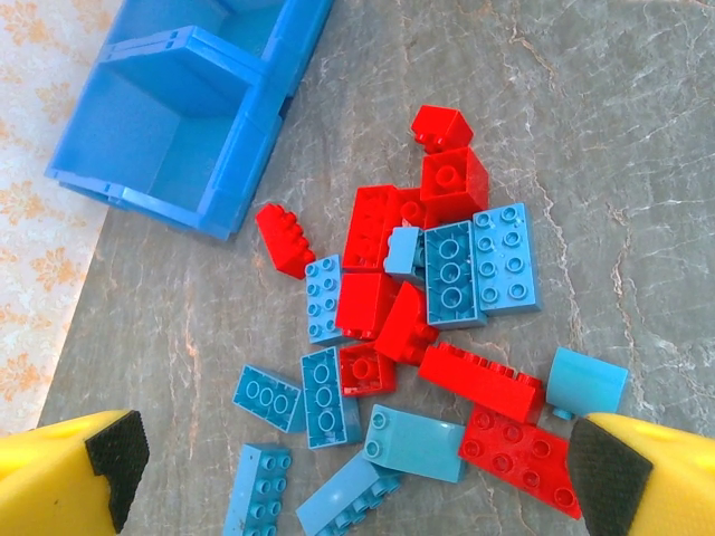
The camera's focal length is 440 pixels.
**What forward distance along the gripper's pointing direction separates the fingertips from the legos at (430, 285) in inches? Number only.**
7.0

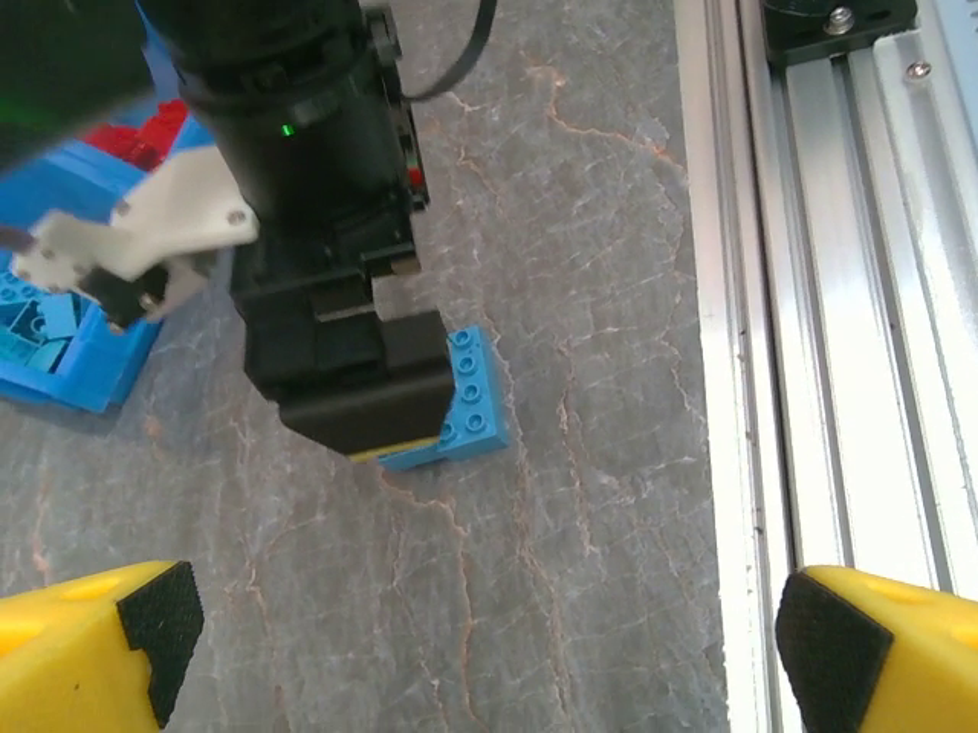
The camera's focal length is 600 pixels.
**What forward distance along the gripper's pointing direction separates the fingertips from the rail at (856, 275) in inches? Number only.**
7.8

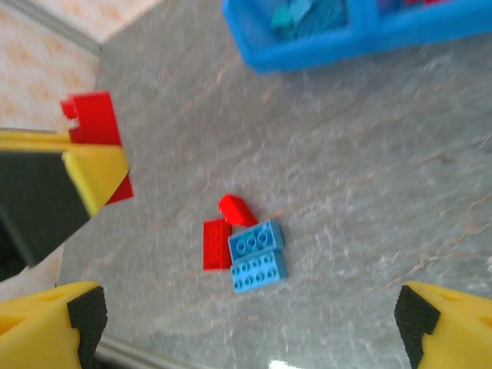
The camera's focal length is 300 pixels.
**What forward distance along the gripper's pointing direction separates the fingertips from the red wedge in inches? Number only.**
9.7

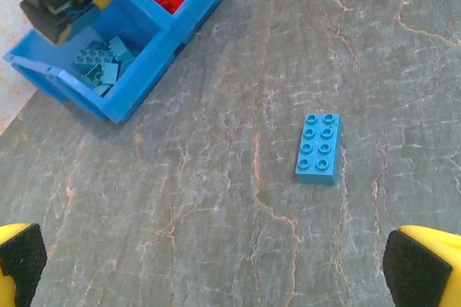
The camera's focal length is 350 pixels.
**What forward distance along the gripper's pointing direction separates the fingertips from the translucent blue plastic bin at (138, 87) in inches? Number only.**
14.6

